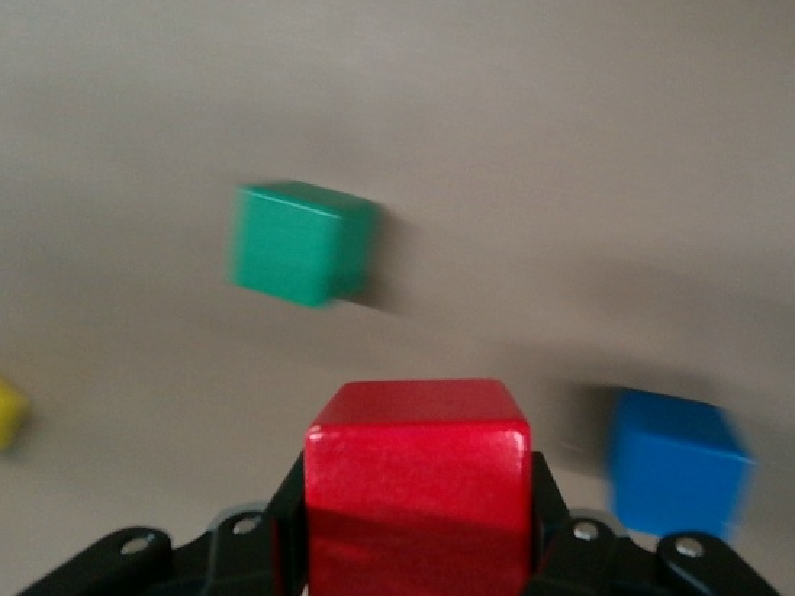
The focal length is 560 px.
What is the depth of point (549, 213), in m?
0.275
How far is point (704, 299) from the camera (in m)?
0.269
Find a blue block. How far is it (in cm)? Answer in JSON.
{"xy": [681, 464], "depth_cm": 23.9}
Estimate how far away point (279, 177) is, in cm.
29.9
